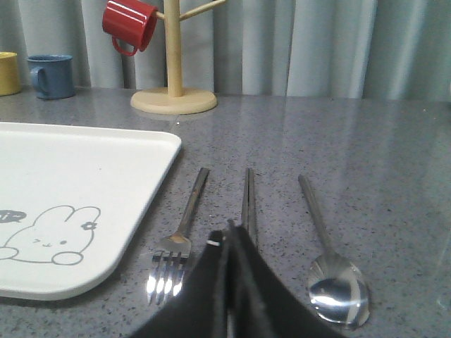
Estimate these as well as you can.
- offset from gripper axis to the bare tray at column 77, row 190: left 14.0 centimetres / down 6.9 centimetres
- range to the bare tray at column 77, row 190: 32.6 centimetres
